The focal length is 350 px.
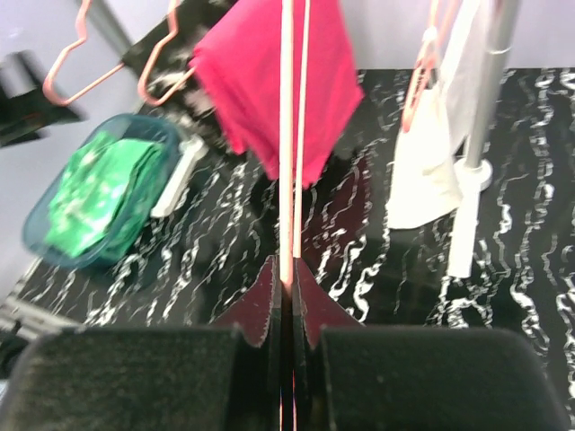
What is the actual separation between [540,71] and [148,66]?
0.697 metres

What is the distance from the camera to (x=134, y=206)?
0.705m

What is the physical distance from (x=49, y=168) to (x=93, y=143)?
0.162 m

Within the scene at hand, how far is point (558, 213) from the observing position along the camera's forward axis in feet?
1.731

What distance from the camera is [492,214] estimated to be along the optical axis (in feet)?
1.822

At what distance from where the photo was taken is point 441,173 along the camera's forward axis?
440mm

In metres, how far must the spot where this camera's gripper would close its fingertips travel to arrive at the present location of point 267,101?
0.352

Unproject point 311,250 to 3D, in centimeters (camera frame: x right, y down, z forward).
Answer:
(3.5, 5.5, 61.2)

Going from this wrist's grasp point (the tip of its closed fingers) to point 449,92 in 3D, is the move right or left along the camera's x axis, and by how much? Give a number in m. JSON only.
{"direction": "right", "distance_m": 0.185}

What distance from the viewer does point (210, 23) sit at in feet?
1.520

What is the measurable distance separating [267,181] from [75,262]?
1.275 feet

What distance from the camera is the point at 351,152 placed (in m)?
0.692

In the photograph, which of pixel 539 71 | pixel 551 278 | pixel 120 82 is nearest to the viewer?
pixel 551 278

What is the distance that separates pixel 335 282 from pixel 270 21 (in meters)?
0.384

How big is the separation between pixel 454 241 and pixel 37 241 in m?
0.788

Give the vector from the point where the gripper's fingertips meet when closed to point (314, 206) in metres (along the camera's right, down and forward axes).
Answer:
(0.046, -0.044, 0.505)

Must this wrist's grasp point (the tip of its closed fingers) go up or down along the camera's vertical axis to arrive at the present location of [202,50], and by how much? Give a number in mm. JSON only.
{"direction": "up", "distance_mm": 204}

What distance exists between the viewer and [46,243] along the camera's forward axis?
0.710m

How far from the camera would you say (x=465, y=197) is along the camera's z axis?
559 millimetres

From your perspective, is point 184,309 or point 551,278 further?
point 184,309

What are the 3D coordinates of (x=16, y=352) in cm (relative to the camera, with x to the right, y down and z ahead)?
(-41.3, 20.0, 52.4)

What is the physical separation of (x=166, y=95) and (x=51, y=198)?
0.502 metres

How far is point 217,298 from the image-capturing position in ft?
2.022

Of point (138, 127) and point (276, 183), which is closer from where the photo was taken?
point (276, 183)

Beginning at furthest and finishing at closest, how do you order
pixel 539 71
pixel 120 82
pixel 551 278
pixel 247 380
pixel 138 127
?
pixel 120 82
pixel 138 127
pixel 539 71
pixel 551 278
pixel 247 380

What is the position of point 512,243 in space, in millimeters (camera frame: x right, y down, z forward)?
(334, 37, 525)

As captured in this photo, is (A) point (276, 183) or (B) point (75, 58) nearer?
(A) point (276, 183)
